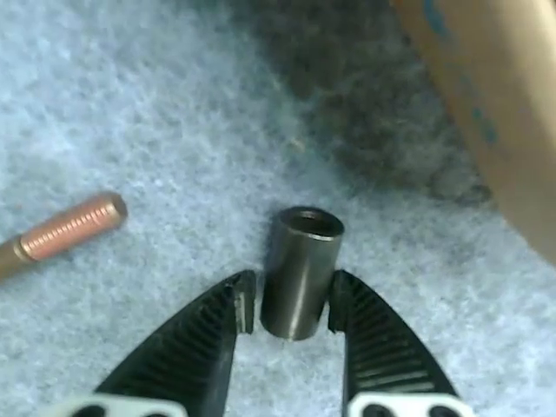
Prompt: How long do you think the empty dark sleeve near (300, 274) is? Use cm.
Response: 3.8 cm

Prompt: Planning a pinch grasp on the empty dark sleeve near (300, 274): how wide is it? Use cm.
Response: 1.9 cm

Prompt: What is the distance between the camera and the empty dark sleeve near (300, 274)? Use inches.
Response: 4.0 in

